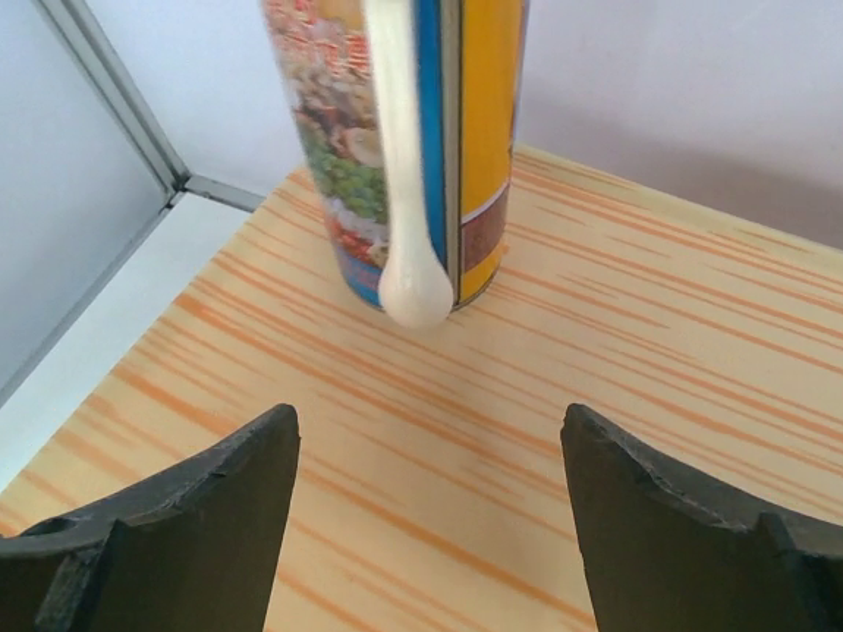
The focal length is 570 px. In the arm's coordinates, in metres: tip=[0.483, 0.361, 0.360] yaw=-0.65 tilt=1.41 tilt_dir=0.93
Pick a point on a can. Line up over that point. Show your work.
Can: pixel (468, 40)
Going straight down, the gripper lands at: (439, 461)
Gap right in the image: about 0.015 m
Gap up in the image: about 0.056 m
Image right, in the arm's axes = (cos(yaw), sin(yaw)) = (cos(-0.65), sin(-0.65)) = (0.796, -0.605)
Image up, in the arm's axes = (-sin(yaw), cos(yaw)) = (0.605, 0.796)
Move = gap right * image right + gap up * image up = 0.015 * (0.796, -0.605) + 0.056 * (0.605, 0.796) = (0.046, 0.036) m
Goal = tip + move = (0.483, 0.361) + (0.046, 0.036) = (0.529, 0.397) m
Distance to move = sqrt(0.046^2 + 0.036^2) = 0.058 m
Lined up before the move (within 0.02 m)? 0.058 >= 0.02, so no
